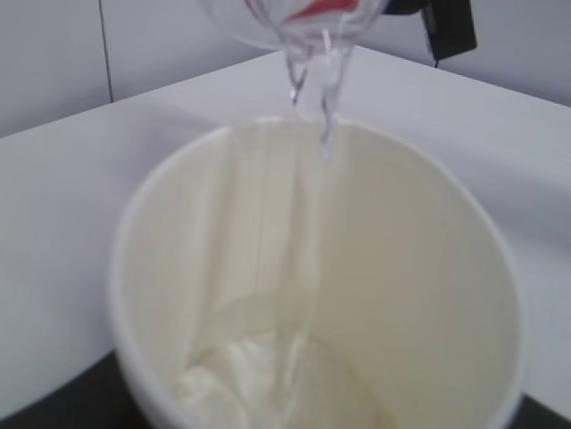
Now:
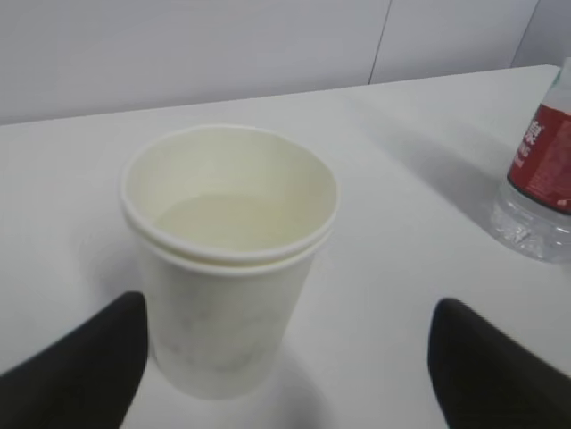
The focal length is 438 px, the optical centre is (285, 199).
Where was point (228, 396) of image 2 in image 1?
out of view
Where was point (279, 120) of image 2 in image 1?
out of view
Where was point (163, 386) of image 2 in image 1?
out of view
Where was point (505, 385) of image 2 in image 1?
on the gripper
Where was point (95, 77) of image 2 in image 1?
out of view
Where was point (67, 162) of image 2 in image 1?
out of view
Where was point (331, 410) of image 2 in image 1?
out of view
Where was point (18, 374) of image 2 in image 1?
on the gripper
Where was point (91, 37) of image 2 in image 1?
out of view
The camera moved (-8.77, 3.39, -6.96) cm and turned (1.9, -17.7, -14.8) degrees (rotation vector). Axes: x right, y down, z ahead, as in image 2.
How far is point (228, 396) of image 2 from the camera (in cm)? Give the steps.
In image 1: out of view, so can't triangulate
Depth by eye ≈ 17.0 cm
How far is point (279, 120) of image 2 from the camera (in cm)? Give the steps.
In image 1: out of view, so can't triangulate
Depth by eye ≈ 38.7 cm
